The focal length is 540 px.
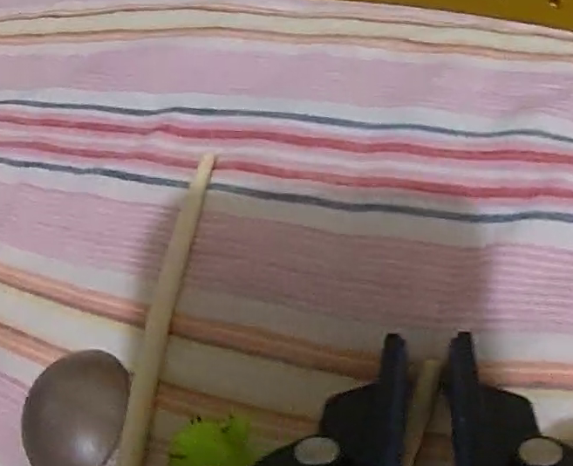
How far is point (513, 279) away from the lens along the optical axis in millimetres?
127

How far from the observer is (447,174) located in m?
0.149

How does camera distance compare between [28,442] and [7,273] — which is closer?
[28,442]

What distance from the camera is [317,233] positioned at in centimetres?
14.8

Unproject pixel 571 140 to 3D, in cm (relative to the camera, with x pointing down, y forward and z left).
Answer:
(-2.8, 14.6, -8.6)

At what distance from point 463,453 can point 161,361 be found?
8.4 centimetres

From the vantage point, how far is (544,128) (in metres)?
0.151

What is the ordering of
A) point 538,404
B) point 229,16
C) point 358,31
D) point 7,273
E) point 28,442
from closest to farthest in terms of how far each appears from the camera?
point 538,404, point 28,442, point 7,273, point 358,31, point 229,16

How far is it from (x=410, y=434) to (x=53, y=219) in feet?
0.437

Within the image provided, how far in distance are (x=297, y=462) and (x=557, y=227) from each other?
9.7 cm

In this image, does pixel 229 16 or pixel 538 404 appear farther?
pixel 229 16

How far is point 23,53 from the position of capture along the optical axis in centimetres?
24.1

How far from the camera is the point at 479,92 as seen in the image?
0.543ft

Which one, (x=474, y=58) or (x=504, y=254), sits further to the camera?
(x=474, y=58)

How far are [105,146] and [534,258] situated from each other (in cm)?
14.9

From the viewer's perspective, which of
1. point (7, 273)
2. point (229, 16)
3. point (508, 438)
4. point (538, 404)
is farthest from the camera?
point (229, 16)

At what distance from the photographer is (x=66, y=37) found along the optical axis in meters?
0.239

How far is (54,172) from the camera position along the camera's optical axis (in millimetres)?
187

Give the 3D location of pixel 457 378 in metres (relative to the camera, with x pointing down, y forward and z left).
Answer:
(0.029, 0.100, -0.033)

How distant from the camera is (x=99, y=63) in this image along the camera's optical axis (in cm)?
21.8

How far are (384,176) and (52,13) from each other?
21.6cm

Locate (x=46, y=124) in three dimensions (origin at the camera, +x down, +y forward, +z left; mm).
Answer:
(-42, 203, 101)

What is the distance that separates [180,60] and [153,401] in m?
0.134
